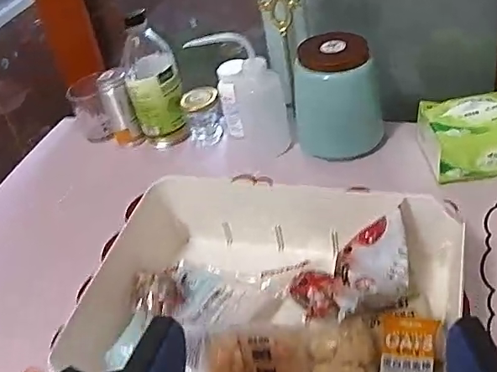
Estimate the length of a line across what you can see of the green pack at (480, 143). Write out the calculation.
Physical size ≈ 9.9 cm
Endpoints: (474, 96), (485, 178)
Apparent size = √((485 − 474)² + (178 − 96)²) = 83 px
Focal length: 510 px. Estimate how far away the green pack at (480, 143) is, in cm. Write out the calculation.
Depth = focal length × physical size / apparent size = 510 × 9.9 / 83 = 60.8 cm
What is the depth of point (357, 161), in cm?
65.0
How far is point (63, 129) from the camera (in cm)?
81.0
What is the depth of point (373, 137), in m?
0.644
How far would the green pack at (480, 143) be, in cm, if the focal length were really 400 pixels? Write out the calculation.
Depth = focal length × physical size / apparent size = 400 × 9.9 / 83 = 47.7 cm
